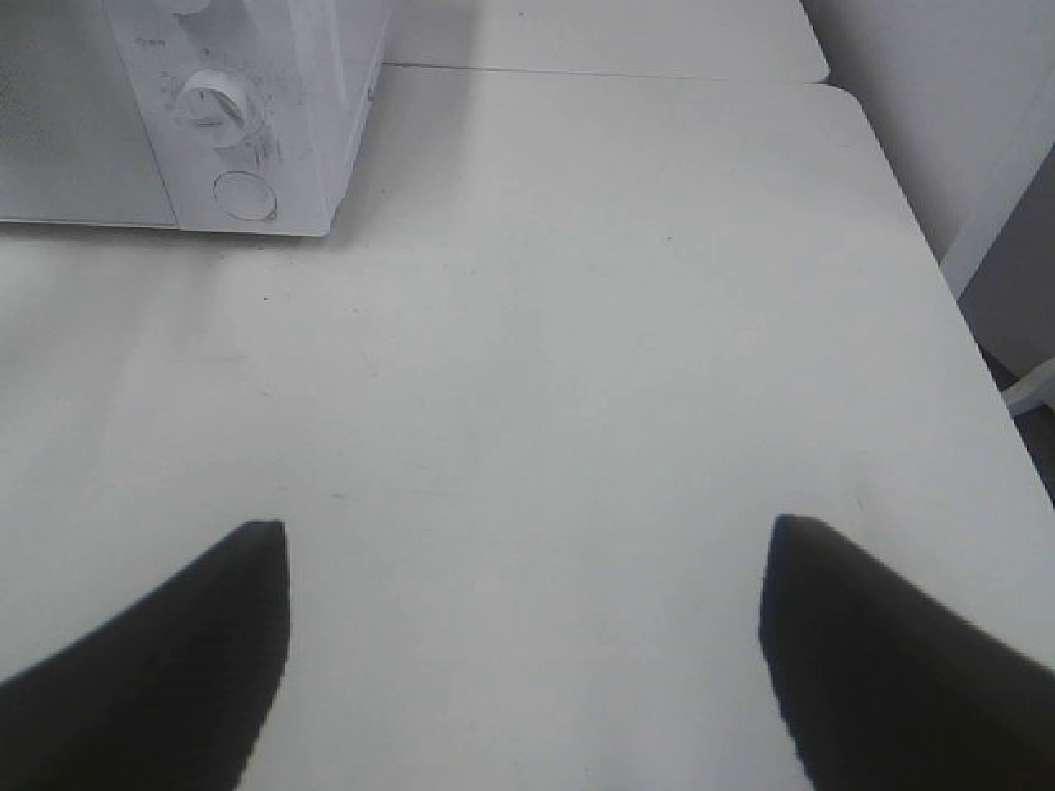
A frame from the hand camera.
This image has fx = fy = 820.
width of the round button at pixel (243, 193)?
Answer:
about 36 mm
